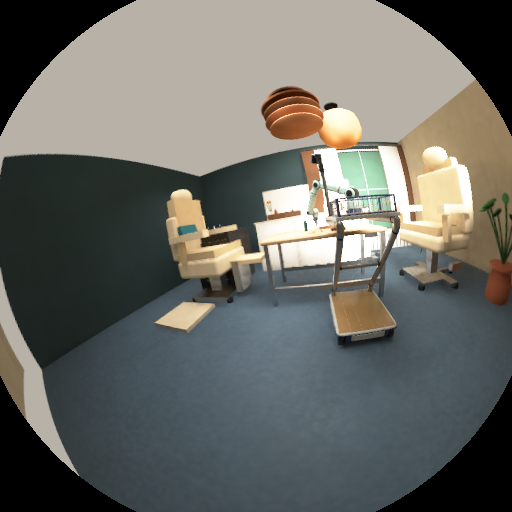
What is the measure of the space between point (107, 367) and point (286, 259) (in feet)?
10.949

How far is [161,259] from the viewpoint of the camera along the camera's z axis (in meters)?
3.145

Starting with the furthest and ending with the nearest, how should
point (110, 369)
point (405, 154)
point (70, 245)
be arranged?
point (405, 154)
point (70, 245)
point (110, 369)

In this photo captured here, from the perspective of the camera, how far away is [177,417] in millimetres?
635

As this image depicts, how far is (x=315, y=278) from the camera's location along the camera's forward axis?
2.612 meters

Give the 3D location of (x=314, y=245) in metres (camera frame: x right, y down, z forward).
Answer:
(1.116, -0.200, 3.114)

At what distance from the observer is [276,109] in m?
1.434

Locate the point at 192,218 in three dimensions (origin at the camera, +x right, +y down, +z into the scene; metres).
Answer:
(-1.047, -0.619, 2.631)

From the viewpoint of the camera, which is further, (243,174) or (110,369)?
(243,174)

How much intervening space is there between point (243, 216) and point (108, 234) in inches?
131.40

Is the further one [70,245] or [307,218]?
[307,218]

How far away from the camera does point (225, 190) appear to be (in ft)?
14.818

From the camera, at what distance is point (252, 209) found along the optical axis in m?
4.428

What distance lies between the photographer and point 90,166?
1531mm

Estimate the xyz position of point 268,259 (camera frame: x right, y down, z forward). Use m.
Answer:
(0.137, 0.038, 1.867)

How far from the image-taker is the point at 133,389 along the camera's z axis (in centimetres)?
80.0

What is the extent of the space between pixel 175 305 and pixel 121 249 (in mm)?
1351

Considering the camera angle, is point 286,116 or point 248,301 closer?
point 286,116

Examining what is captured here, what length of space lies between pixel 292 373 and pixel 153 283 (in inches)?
116.47

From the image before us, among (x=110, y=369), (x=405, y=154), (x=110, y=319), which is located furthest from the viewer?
(x=405, y=154)

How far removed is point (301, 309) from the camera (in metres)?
1.800

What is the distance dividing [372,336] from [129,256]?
3.459 metres

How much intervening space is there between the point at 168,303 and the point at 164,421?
2210 mm
